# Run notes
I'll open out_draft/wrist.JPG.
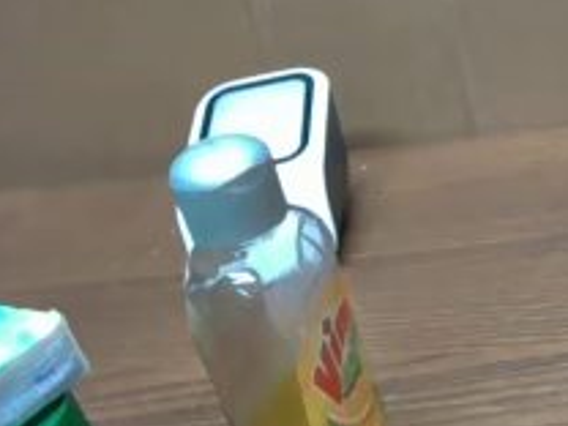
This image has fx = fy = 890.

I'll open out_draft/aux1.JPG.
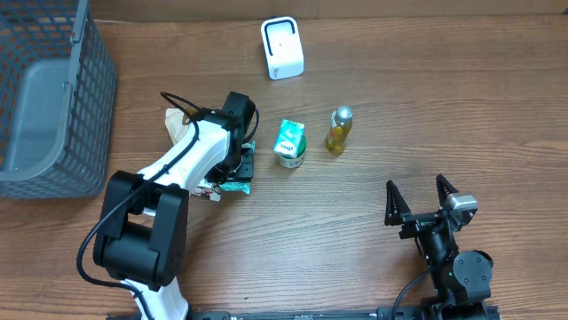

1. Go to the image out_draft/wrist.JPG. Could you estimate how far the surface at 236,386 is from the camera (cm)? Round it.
29 cm
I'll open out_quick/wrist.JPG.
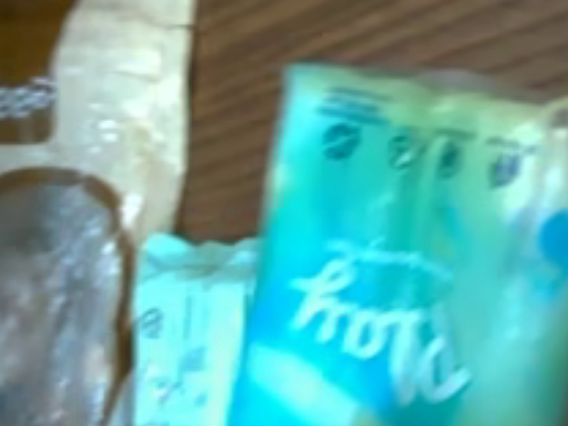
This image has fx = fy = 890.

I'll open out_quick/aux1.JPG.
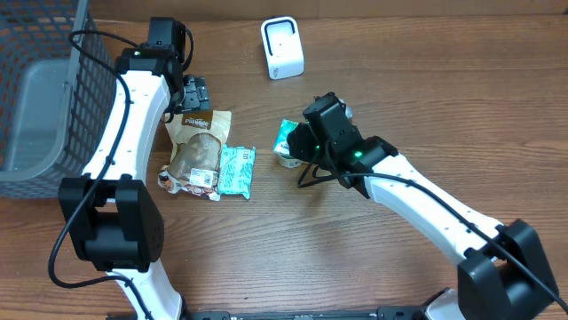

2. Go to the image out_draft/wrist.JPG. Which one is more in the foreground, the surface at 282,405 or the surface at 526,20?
The surface at 282,405
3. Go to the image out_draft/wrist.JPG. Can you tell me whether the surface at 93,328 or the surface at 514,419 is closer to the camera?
The surface at 514,419
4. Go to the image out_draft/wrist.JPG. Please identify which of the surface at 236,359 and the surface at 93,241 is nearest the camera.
The surface at 236,359
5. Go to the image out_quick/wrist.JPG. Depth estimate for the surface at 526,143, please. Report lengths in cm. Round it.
10 cm
